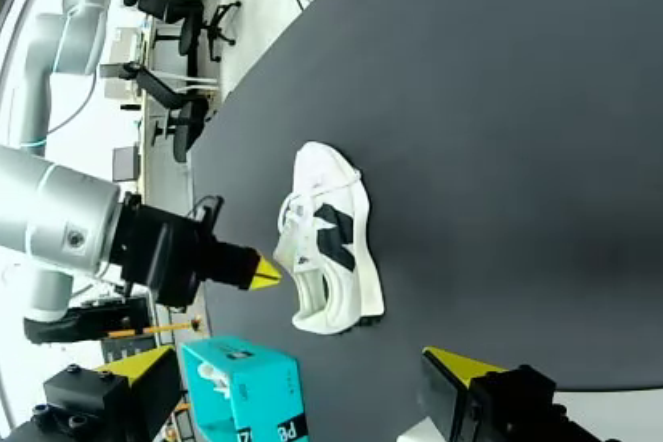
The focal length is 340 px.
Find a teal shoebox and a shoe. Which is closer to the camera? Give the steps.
Teal shoebox: at (256, 426), depth ~ 58.7 cm
Shoe: at (323, 217), depth ~ 45.8 cm
Comparison: 45.8 < 58.7
Closer: shoe
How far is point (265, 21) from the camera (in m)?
2.288
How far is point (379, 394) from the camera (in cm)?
47.2
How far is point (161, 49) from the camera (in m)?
3.555
